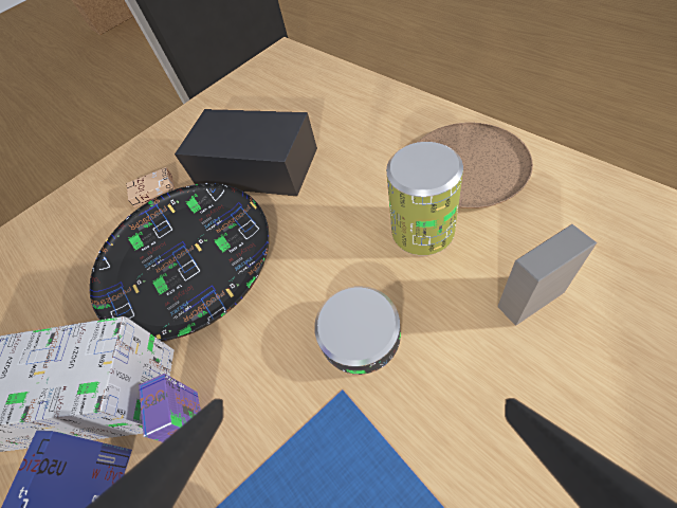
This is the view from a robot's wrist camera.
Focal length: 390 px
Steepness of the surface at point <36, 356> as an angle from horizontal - 0°
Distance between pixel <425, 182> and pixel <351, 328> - 6.2 in
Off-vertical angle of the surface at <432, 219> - 0°
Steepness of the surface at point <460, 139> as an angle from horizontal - 0°
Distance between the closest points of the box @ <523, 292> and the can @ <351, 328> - 4.0 in
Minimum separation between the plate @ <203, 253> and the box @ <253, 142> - 0.3 in
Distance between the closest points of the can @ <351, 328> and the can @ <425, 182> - 2.8 in
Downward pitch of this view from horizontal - 55°
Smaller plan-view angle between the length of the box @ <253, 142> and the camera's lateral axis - 15°
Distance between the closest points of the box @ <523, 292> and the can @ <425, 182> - 3.4 in
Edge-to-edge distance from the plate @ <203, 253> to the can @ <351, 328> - 3.6 in
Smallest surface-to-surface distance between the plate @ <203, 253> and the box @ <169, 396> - 2.3 in
